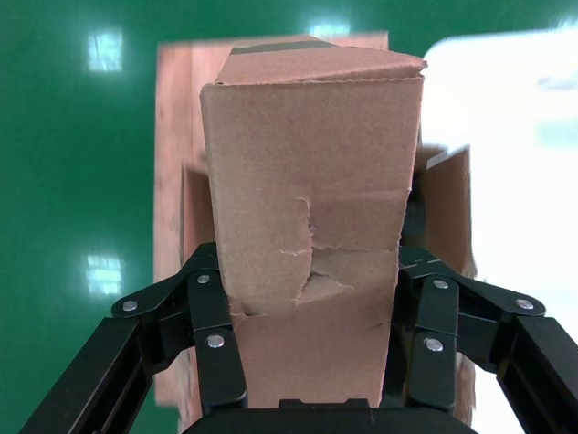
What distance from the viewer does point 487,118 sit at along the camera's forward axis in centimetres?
59.6

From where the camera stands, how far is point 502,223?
0.584 m

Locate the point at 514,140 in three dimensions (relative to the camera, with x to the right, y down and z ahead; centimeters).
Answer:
(32.8, -11.2, 59.2)

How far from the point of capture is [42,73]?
54.3 cm

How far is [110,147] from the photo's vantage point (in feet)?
1.740

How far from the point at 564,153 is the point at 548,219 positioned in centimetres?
9.9

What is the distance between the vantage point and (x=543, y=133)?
589 mm

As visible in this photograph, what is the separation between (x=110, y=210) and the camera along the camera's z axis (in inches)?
20.68

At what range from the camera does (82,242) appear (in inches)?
20.74

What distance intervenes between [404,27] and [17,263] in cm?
64.1

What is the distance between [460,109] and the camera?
1.968ft

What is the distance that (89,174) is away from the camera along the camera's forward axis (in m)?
0.529

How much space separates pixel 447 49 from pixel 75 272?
62.7 centimetres

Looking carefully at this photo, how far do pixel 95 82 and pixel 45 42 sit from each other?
10.1cm

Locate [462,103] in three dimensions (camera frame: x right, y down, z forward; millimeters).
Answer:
(256, -168, 600)

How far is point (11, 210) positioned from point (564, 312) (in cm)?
78.6

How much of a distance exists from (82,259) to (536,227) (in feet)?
2.095

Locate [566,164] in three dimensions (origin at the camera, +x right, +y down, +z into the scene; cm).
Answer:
(39.7, -7.6, 58.5)
